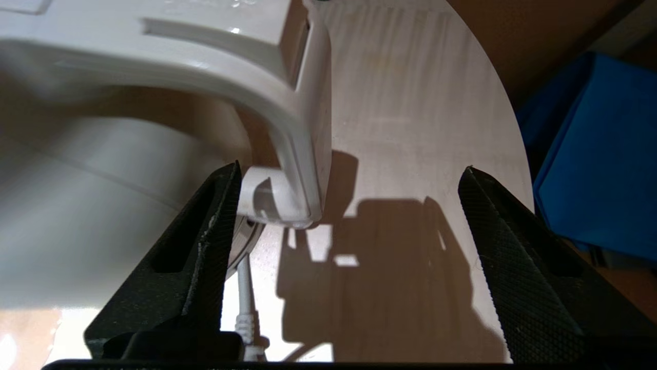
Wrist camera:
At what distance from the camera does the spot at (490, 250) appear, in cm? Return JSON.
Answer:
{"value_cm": 9.8}
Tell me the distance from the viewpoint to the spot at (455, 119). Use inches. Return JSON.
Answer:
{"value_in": 10.1}
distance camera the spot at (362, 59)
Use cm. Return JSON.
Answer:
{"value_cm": 27.4}
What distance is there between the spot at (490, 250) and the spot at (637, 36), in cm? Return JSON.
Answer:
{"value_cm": 54.6}
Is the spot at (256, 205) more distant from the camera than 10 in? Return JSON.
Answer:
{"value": false}
